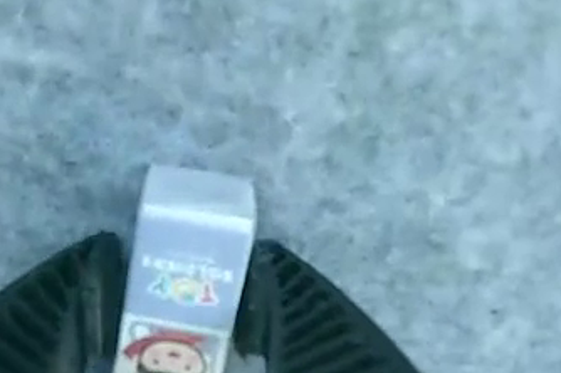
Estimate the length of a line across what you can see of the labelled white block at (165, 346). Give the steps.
Real size ≈ 1.5 cm
Opposite edges: (120, 339), (226, 356)
Size in the image = √((226 - 120)² + (356 - 339)²) = 107 px
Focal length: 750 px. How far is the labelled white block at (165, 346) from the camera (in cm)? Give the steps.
Distance = focal length × real size / size in the image = 750 × 1.5 / 107 = 10.5 cm
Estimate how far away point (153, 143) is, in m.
0.112
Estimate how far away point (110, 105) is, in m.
0.110
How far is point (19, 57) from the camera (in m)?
0.108
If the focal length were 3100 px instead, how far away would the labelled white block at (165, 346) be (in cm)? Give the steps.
Distance = focal length × real size / size in the image = 3100 × 1.5 / 107 = 43.5 cm
